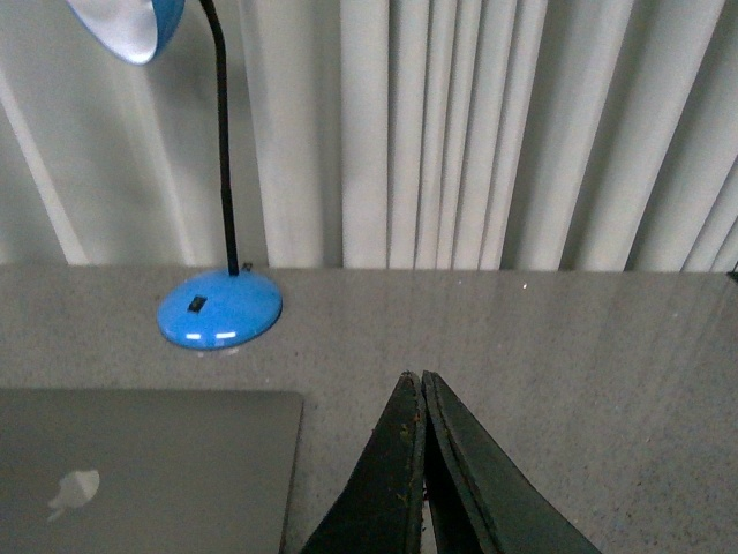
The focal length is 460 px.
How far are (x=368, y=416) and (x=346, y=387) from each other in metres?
0.04

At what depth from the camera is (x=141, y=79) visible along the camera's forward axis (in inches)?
19.37

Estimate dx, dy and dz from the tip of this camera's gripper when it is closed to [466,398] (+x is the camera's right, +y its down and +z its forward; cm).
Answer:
(8.2, 8.6, 32.7)

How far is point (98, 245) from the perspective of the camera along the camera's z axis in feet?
2.04

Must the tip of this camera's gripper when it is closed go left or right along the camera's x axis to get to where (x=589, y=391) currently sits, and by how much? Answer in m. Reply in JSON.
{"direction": "right", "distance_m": 0.203}

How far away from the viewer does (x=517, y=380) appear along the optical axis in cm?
44.8

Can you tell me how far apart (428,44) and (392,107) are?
73 mm

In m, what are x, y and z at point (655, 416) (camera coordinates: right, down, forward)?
(0.258, 0.121, 0.411)

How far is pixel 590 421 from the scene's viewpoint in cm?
40.5

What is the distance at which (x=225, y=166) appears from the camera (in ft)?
1.56

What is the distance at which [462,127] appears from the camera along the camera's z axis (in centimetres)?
51.1

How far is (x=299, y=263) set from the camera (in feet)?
2.05

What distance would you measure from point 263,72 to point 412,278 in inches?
11.80

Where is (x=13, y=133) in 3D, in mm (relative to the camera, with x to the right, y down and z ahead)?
(-416, -174, 531)

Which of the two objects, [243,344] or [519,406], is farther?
[243,344]

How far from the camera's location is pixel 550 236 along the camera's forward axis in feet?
1.99

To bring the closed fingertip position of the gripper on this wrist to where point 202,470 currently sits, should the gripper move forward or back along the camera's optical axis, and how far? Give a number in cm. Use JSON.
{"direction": "forward", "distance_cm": 25.2}

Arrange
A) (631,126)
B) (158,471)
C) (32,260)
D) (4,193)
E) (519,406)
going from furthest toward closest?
(32,260) → (4,193) → (631,126) → (519,406) → (158,471)

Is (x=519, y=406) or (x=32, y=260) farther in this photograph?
(x=32, y=260)

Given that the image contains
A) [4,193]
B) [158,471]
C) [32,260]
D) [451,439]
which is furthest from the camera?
[32,260]

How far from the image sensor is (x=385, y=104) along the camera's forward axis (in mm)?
494

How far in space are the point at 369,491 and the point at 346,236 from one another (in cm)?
55.2

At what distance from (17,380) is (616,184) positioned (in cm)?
69.4

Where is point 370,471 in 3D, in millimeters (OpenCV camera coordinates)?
(0, 28, 68)

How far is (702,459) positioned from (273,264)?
50.9 centimetres

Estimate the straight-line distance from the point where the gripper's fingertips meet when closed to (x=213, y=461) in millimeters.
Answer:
314

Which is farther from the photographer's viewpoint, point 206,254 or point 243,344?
point 206,254
